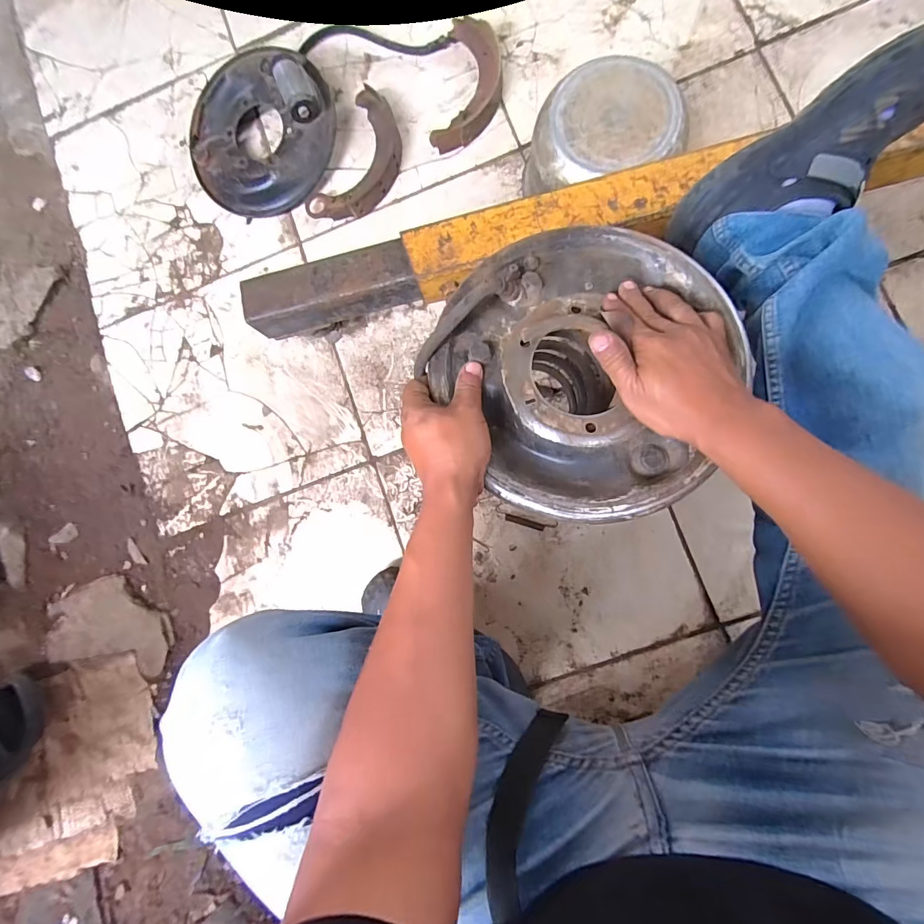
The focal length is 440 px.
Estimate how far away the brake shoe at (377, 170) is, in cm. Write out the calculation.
Opposite edges: (375, 90), (314, 219)
Actual size across the view ~ 24.4 cm
Size in pixels = sqrt((375 - 314)**2 + (219 - 90)**2) = 143 px
Distance = focal length * actual size / size in pixels = 440 * 24.4 / 143 = 75.1 cm
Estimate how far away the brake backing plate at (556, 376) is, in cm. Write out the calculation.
Opposite edges: (414, 369), (755, 369)
Actual size across the view ~ 29.4 cm
Size in pixels = 755 - 414 = 341 px
Distance = focal length * actual size / size in pixels = 440 * 29.4 / 341 = 37.9 cm
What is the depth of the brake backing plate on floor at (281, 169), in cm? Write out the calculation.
Opposite edges: (262, 46), (262, 218)
Actual size across the view ~ 29.2 cm
Size in pixels = 218 - 46 = 172 px
Distance = focal length * actual size / size in pixels = 440 * 29.2 / 172 = 74.7 cm
